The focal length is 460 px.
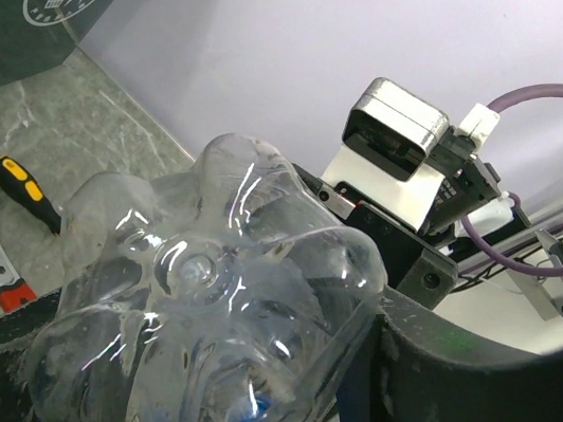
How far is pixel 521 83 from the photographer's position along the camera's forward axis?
25.88 inches

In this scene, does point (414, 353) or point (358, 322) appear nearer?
point (414, 353)

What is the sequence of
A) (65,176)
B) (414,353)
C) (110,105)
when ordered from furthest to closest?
(110,105)
(65,176)
(414,353)

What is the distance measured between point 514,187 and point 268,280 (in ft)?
2.505

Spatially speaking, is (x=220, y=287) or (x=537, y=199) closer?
(x=220, y=287)

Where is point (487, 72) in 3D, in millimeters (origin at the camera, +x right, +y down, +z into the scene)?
(290, -196, 653)

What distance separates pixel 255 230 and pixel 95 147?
0.567 m

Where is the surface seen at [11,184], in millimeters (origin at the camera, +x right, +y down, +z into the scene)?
(-282, -27, 458)

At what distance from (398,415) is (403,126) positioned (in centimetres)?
17.1

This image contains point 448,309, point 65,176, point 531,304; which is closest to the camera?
point 65,176

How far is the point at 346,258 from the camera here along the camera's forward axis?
0.312 feet

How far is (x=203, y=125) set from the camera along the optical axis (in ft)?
2.531

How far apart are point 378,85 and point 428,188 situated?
6.2 cm

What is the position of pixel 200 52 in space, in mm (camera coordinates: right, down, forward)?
(-127, -249, 705)

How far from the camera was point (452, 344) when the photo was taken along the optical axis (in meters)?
0.073

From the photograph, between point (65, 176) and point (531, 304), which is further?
point (531, 304)

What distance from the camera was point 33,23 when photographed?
443mm

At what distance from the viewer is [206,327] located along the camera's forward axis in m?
0.089

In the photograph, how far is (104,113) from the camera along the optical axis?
0.651m

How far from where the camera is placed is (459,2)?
1.971ft

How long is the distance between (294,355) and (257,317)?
0.010m

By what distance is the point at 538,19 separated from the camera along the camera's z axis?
611 millimetres

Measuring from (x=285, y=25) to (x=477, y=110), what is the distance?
485 mm
